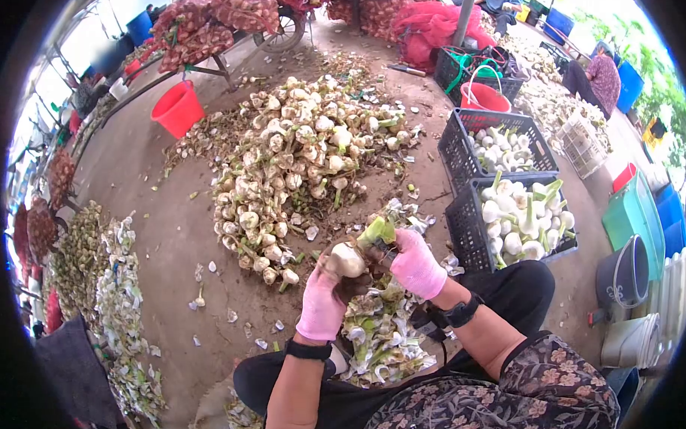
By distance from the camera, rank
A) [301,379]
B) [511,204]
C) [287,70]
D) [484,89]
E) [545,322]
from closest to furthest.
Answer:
[301,379]
[511,204]
[545,322]
[484,89]
[287,70]

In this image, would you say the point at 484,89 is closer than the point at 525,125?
No

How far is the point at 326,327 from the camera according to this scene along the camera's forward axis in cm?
28.1

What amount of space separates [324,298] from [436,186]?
0.71 meters

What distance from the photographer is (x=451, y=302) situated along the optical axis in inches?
10.81

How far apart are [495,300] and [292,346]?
1.327 ft

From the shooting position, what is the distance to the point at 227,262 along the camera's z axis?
0.80 metres

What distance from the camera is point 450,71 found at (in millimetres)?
971

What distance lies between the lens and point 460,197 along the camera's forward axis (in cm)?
69.3

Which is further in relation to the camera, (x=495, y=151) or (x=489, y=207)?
(x=495, y=151)

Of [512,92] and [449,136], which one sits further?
[512,92]

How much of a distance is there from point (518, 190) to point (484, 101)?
0.56 meters

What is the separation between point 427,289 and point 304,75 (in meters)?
1.33

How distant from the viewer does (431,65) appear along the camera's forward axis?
105.8 centimetres

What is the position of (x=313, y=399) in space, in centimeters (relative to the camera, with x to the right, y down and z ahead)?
(-4.8, 27.1, 25.6)

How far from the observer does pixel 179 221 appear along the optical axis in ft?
2.93

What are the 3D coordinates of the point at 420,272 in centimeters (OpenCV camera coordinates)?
(9.7, 7.3, 27.2)

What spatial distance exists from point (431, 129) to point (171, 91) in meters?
1.38

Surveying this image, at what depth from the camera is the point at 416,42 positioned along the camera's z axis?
3.515 feet

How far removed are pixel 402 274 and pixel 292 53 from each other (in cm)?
166.2

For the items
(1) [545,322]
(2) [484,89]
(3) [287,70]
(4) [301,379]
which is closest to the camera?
(4) [301,379]

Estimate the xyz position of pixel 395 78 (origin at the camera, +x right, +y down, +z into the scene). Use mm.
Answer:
(292, -769, 1119)

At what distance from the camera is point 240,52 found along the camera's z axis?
141.7 cm
